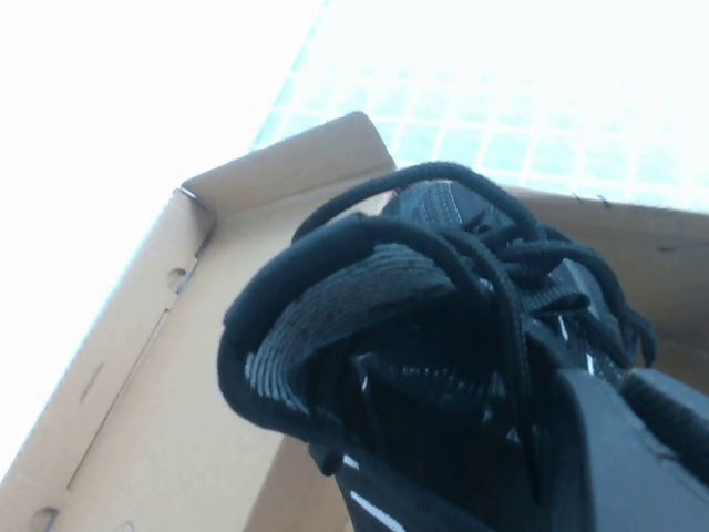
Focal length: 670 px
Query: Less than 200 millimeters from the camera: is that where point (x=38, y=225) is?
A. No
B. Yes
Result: A
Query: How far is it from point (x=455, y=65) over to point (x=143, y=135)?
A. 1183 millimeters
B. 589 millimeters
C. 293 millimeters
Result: C
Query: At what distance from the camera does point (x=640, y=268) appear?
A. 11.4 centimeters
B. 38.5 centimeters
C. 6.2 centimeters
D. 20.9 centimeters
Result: B
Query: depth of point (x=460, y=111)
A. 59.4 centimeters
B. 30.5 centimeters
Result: A
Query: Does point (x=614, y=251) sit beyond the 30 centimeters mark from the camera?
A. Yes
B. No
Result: A
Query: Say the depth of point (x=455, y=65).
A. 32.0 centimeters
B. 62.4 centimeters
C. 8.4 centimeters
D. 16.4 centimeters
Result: B
